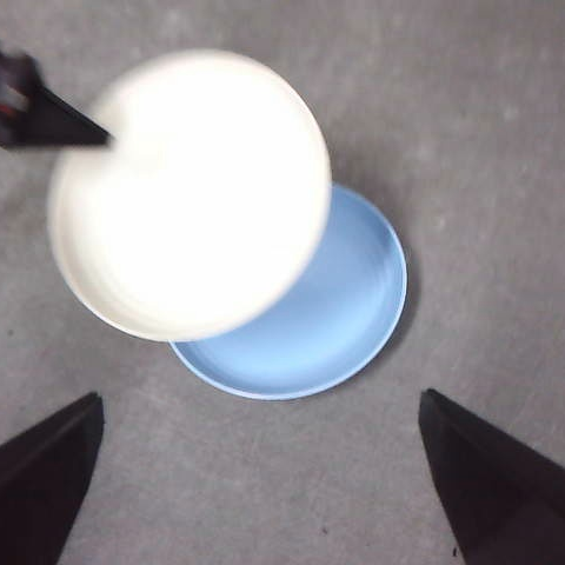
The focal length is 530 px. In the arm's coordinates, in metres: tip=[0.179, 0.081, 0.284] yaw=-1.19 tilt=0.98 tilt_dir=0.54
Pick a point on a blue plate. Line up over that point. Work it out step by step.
Blue plate: pixel (337, 318)
Spot straight below the gripper: (353, 554)
Offset right in the image: about 0.002 m
Offset up in the image: about 0.165 m
Image right, in the arm's axes = (cos(yaw), sin(yaw)) = (cos(-1.19), sin(-1.19)) = (0.372, -0.928)
Image up, in the arm's axes = (-sin(yaw), cos(yaw)) = (0.928, 0.372)
Move = offset right * image right + offset up * image up = 0.002 * (0.372, -0.928) + 0.165 * (0.928, 0.372) = (0.154, 0.060) m
Goal = tip + move = (0.179, 0.081) + (0.154, 0.060) = (0.333, 0.141) m
Length of the move = sqrt(0.154^2 + 0.060^2) = 0.165 m
Lined up before moving (within 0.02 m)? 0.165 >= 0.02, so no
